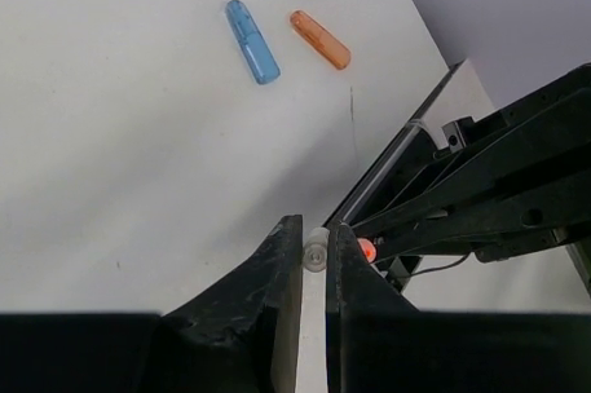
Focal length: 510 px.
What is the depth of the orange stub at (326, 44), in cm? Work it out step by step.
True span ≈ 8.4 cm
Edge pixels: (291, 14), (348, 63)
Span in the image = √((348 - 291)² + (63 - 14)²) = 75 px
Depth = focal length · true span / span in the image = 510 · 8.4 / 75 = 57.1 cm
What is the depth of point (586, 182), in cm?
20.4
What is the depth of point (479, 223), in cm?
22.1
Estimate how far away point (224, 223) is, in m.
0.445
